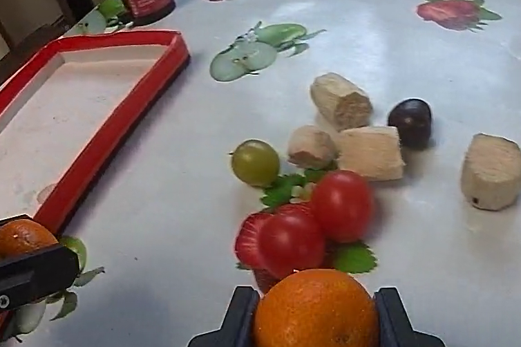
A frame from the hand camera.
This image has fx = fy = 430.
Q: Cutting the photo along a vertical line between the red tomato @ (342, 202) and the green grape @ (253, 161), which half, left or right, would the red tomato @ (342, 202) end up in?
A: right
Q: Working right-to-left across the frame, which of the green grape @ (253, 161) and the red tomato @ (342, 202) gets handled last, the green grape @ (253, 161) or the red tomato @ (342, 202)?
A: the green grape
